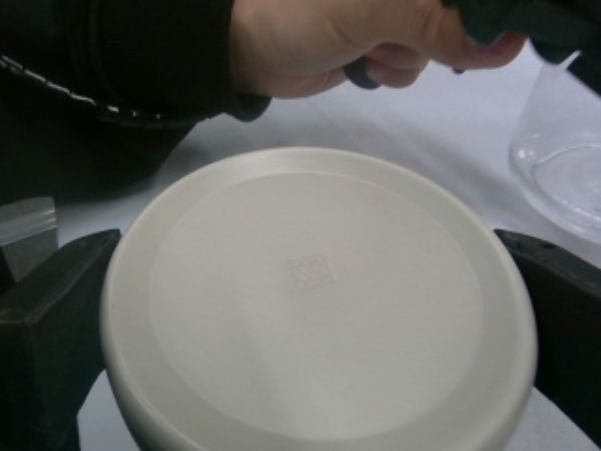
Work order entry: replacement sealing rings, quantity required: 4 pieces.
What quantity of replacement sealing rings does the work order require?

The work order requires 4 pieces.

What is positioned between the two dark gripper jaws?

A round, off-white object with a small square mark at its centre is between the jaws.

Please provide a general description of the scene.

A pale, round object with a raised rim occupies the foreground, flanked by two dark gripper jaws above a whitish surface. A person's hand, emerging from a dark sleeve, is visible at the top and is near a dark object. A clear, transparent vessel stands on the right.

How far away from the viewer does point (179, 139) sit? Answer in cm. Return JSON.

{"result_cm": 25.4}

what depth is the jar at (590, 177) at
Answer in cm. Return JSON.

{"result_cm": 25.0}

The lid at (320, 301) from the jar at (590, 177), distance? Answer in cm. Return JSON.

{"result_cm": 24.5}

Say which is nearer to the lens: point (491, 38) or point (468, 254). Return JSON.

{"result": "point (468, 254)"}

